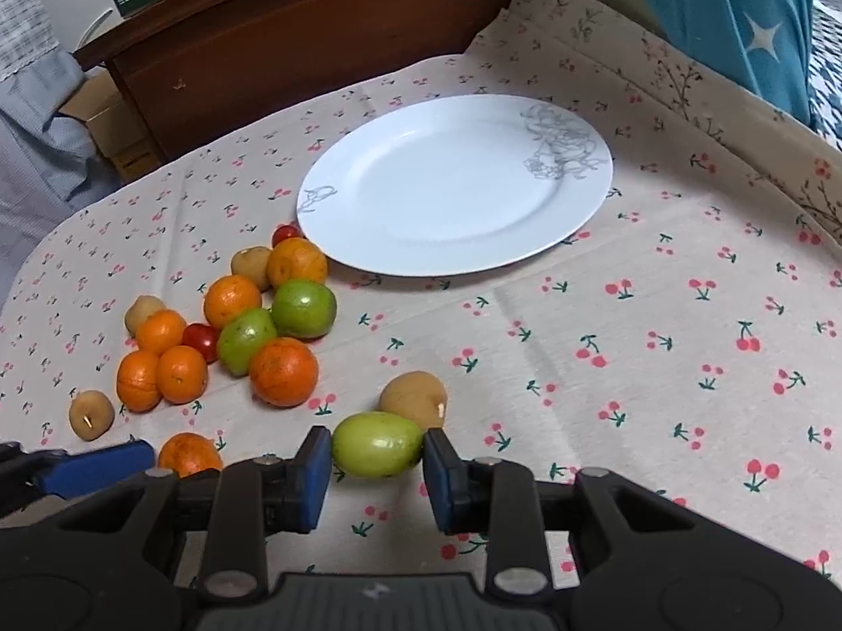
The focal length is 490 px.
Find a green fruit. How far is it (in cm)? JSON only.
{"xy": [372, 444], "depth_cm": 14.3}
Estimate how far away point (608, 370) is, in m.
0.191
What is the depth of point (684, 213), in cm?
23.2
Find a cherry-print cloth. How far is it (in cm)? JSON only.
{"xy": [713, 345], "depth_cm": 18.0}
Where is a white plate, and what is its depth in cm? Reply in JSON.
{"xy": [456, 184], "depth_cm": 30.3}
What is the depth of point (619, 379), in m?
0.186
